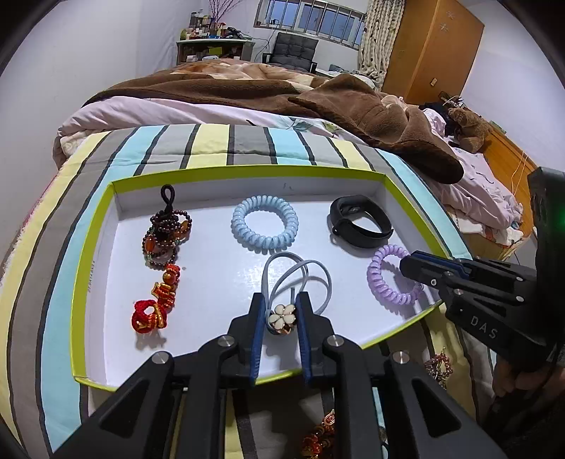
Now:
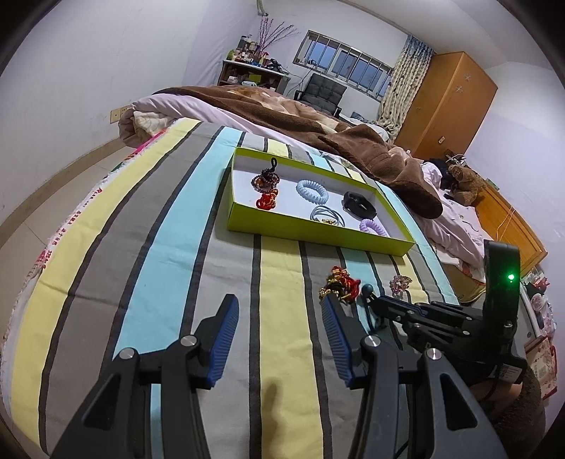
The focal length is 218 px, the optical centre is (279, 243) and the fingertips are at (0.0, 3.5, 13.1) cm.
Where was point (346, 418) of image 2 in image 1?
out of view
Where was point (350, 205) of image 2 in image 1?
[344, 231]
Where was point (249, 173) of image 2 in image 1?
[146, 220]
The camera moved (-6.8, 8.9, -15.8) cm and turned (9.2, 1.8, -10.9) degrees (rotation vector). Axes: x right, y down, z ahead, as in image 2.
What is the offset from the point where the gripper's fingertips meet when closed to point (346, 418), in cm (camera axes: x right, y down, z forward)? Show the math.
Same point in image 1: out of view, so can't triangulate
Depth ≈ 11.9 cm
Right of the camera ≈ 5.2 cm
Down from the camera ≈ 13.3 cm
Offset = (right, down, depth) − fingertips = (5.2, 13.3, 11.9) − (0.0, 3.5, 13.1) = (5.2, 9.8, -1.2) cm
If I closed now, would that point be between the fingertips? no
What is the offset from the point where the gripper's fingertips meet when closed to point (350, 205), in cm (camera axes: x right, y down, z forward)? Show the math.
Same point in image 1: (344, 231)
Lens distortion: small
With the camera's turn undone = (344, 231) rotated by (-9.2, -1.8, 10.9) degrees = (335, 278)
Shift in y = 278 − 205 = 73 px
Pixels from centre = 278 − 243 = 35 px
Depth = (focal length × move down − pixels from centre × move ahead) / shift = (218 × 8.9 − 35 × (-15.8)) / 73 = (1940.2 − (-553)) / 73 = 2493.2 / 73 = 34.2 cm
Right of the camera ≈ 11.7 cm
Down from the camera ≈ -6.2 cm
Offset = (right, down, depth) − fingertips = (11.7, -6.2, 34.2) − (0.0, 3.5, 13.1) = (11.7, -9.7, 21.1) cm
If I closed now, would that point be between the fingertips? no
